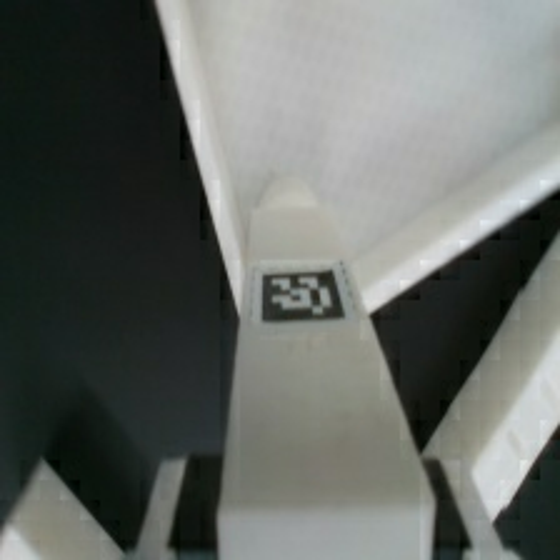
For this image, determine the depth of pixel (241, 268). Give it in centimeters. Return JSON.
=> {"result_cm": 16.8}
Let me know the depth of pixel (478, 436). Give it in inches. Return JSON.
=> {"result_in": 7.5}
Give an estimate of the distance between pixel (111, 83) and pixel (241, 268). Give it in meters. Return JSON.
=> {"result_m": 0.075}
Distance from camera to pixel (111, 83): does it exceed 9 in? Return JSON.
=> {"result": false}
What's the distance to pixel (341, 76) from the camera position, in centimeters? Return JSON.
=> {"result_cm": 17.9}
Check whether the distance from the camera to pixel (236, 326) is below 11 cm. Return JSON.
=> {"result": false}
